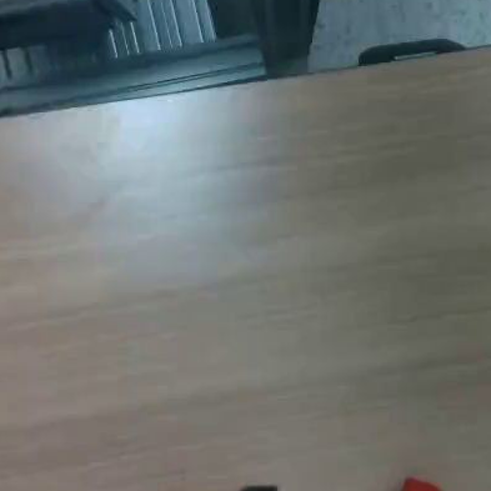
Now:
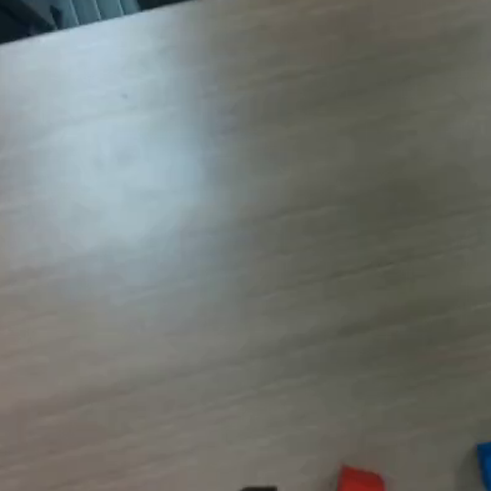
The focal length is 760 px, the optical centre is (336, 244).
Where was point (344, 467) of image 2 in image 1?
[408, 479]
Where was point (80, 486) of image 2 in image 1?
[187, 475]
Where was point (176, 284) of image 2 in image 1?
[281, 315]
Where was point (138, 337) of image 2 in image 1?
[245, 357]
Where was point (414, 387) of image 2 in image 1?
[472, 419]
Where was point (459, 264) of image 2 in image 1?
out of view
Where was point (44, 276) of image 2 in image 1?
[172, 299]
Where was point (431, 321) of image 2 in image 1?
out of view
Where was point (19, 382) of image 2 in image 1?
[144, 386]
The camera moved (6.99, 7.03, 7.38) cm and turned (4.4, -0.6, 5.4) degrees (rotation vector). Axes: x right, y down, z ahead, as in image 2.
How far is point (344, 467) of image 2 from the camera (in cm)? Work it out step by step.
Same point in image 1: (408, 479)
Lens distortion: small
Corrected for the turn = (408, 479) rotated by (-4.4, 0.6, -5.4) degrees = (443, 536)
Parallax in x = 443 − 344 = 99 px
Pixels from centre = 443 − 336 = 107 px
Depth = (focal length × move right − pixels from centre × move ahead) ÷ parallax = (760 × 6.99 − 107 × 7.38) ÷ 99 = (5312.4 − 789.66) ÷ 99 = 4522.74 ÷ 99 = 45.7 cm
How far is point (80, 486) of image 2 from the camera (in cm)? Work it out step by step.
Same point in image 1: (187, 475)
Lens distortion: small
Corrected for the turn = (187, 475) rotated by (-4.4, 0.6, -5.4) degrees = (217, 553)
Parallax in x = 217 − 80 = 137 px
Pixels from centre = 217 − 336 = -119 px
Depth = (focal length × move right − pixels from centre × move ahead) ÷ parallax = (760 × 6.99 − (-119) × 7.38) ÷ 137 = (5312.4 − (-878.22)) ÷ 137 = 6190.62 ÷ 137 = 45.2 cm
